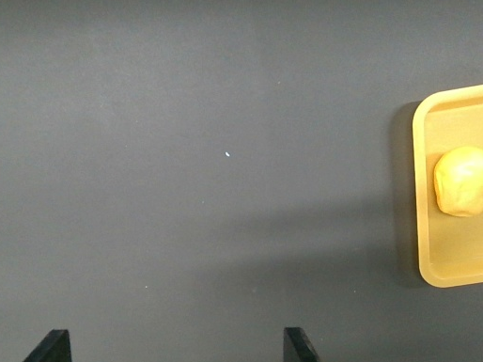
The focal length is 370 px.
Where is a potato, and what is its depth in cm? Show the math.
Location: (463, 180)
Edge pixels: (459, 147), (466, 217)
Size in pixels = √((466 - 459)² + (217 - 147)²) = 70 px
True size ≈ 9.0 cm
Distance = focal length × true size / size in pixels = 370 × 9.0 / 70 = 47.6 cm
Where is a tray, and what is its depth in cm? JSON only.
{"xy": [424, 258], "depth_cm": 49.9}
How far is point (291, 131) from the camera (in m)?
0.490
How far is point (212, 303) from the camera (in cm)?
53.8
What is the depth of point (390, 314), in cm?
53.7
